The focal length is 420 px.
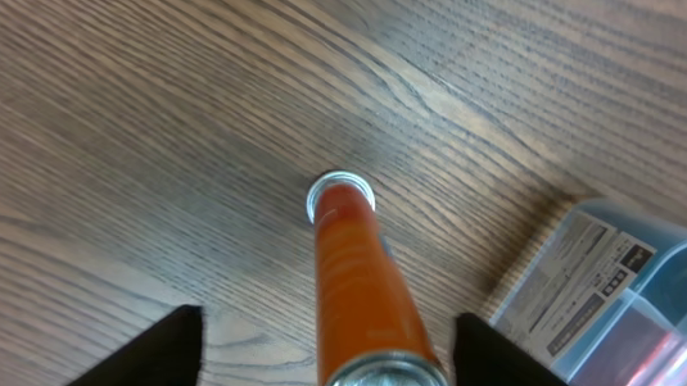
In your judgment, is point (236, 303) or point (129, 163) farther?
point (236, 303)

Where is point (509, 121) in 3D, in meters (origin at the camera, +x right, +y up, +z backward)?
(0.082, 0.036, -0.208)

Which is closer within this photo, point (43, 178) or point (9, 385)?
point (43, 178)

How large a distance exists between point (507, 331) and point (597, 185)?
90mm

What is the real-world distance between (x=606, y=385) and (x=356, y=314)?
0.100 meters

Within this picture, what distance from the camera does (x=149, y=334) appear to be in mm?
76

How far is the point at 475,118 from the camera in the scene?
20.6 cm

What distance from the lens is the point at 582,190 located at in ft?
0.725

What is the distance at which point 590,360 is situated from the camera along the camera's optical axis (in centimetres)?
14.9

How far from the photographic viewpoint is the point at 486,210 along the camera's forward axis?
0.723ft

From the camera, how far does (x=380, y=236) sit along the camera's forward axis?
144 mm

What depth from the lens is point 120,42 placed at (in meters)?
0.185

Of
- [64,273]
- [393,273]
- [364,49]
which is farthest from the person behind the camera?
[64,273]

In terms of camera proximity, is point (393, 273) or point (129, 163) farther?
point (129, 163)

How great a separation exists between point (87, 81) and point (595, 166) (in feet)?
0.833

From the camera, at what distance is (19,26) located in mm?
180

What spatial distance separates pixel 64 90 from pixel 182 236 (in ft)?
0.293

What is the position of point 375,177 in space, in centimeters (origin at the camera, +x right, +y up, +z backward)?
(1.6, 0.8, -21.1)

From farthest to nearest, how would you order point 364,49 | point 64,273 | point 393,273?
point 64,273 > point 364,49 > point 393,273

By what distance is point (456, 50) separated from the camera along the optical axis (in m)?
0.197

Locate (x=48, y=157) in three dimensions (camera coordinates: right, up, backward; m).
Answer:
(-0.145, 0.018, -0.197)

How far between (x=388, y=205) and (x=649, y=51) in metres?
0.146

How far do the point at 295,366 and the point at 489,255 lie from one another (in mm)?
125
